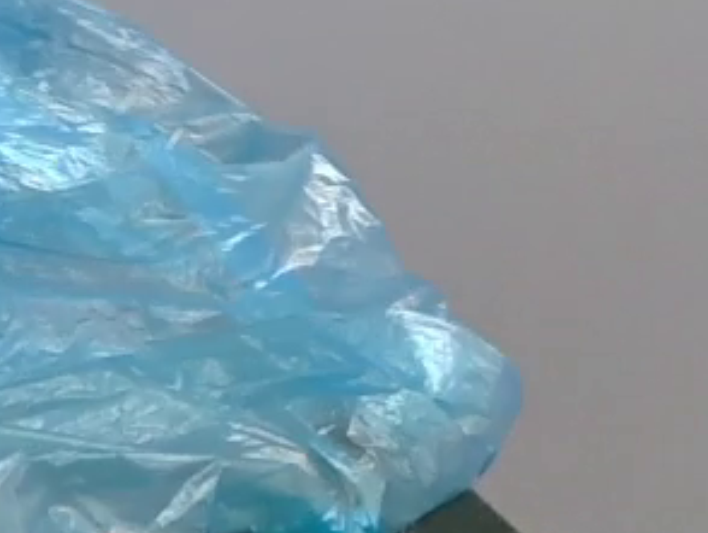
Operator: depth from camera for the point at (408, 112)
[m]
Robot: 0.428
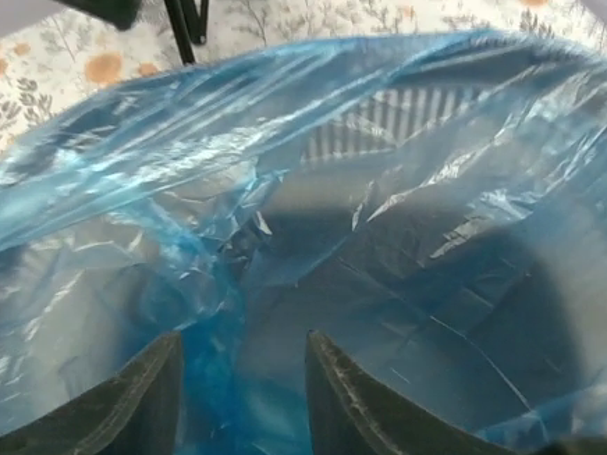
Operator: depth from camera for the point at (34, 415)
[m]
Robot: 0.165
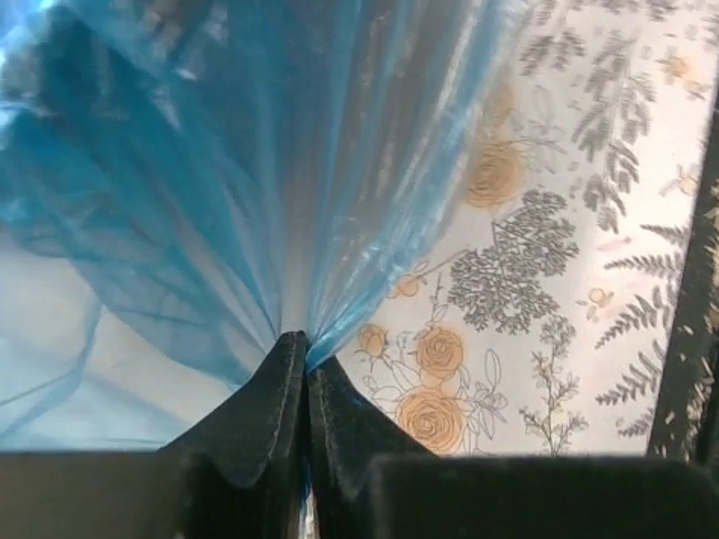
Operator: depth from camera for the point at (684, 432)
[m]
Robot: 0.322
